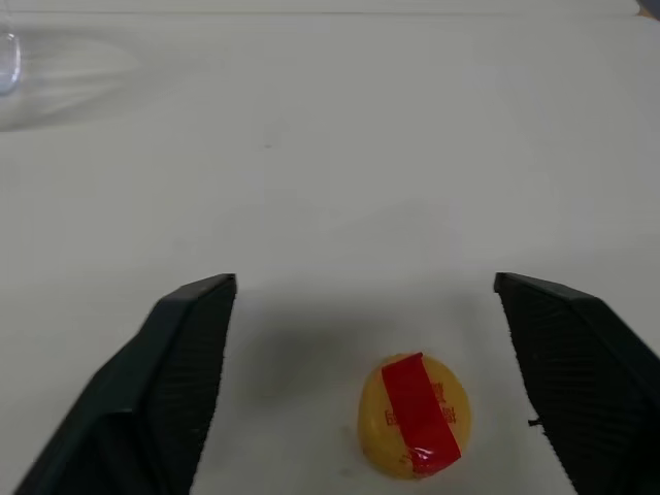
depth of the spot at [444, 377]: 9.7 centimetres.
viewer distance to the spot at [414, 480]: 9.6 centimetres.
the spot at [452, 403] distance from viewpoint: 9.4 centimetres.
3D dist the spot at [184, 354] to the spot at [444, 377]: 6.1 centimetres.
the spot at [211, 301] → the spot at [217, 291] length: 0.3 centimetres.
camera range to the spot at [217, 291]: 8.6 centimetres.
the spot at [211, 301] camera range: 8.3 centimetres.
